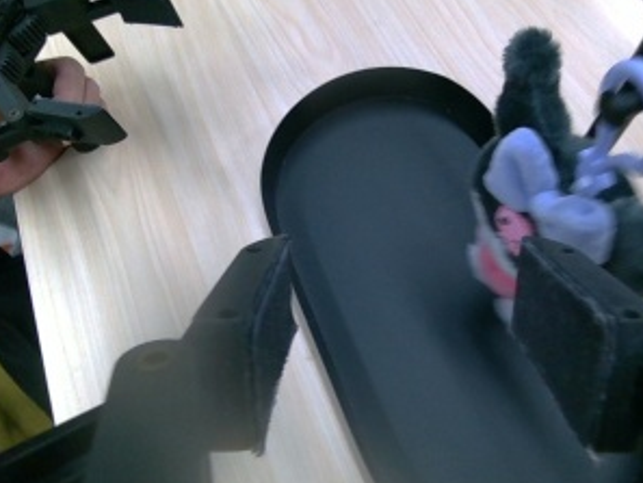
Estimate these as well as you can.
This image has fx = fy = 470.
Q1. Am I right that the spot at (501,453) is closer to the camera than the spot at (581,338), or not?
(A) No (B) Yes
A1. A

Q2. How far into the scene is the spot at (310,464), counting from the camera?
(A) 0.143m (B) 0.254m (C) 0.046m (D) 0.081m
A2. B

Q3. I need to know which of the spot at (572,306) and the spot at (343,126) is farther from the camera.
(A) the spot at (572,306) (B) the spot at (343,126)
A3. B

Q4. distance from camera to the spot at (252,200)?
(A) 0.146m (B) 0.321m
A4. B

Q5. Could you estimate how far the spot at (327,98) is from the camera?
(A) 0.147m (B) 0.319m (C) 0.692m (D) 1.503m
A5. B

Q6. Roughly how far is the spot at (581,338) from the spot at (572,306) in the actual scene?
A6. 0.005m.

